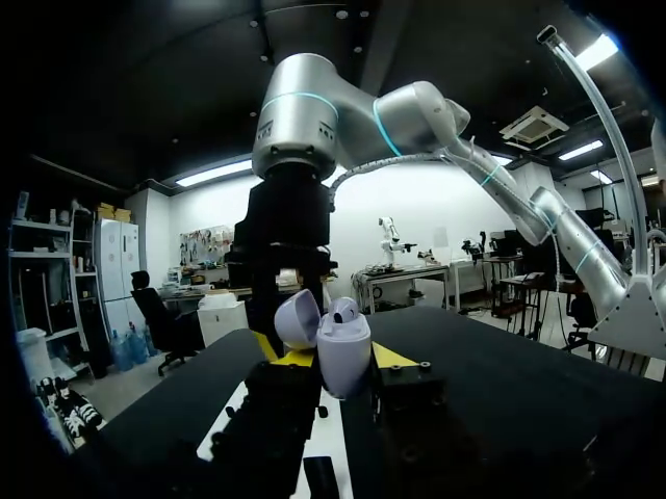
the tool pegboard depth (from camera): 2926 mm
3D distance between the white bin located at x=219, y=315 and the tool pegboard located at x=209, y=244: 1606 mm
